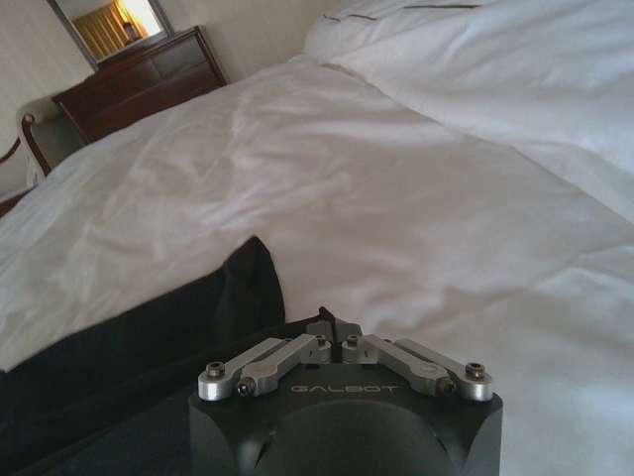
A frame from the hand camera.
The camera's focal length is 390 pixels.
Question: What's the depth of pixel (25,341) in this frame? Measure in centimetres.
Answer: 42.9 centimetres

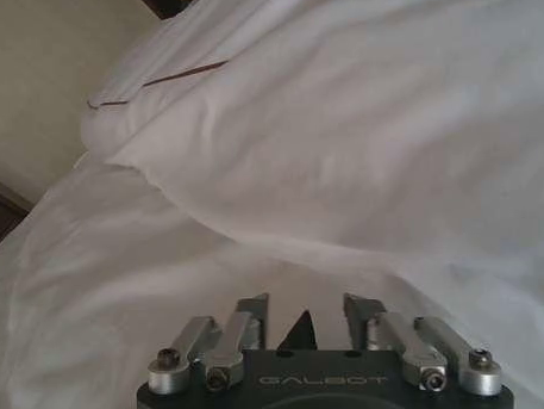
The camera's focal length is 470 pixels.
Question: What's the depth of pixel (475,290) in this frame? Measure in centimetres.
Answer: 17.0 centimetres

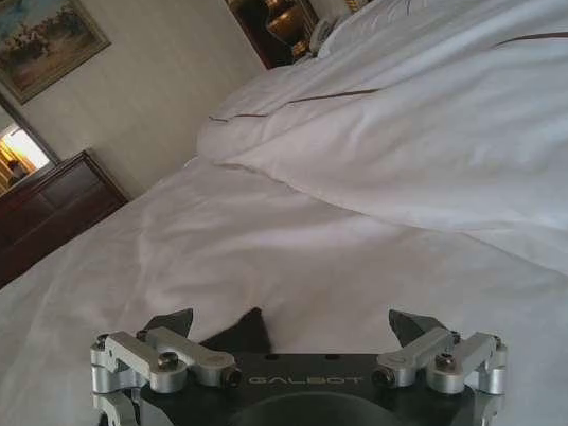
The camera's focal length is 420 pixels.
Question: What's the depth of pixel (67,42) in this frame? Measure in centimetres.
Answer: 304.7 centimetres

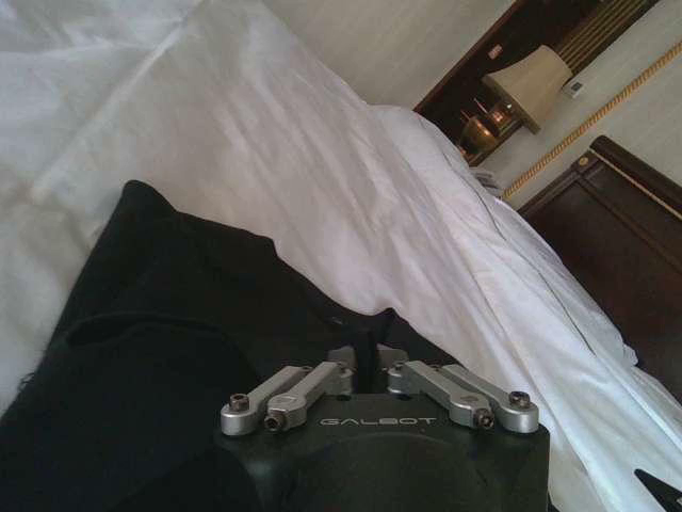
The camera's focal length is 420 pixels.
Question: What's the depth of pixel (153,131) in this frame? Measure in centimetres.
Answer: 35.9 centimetres

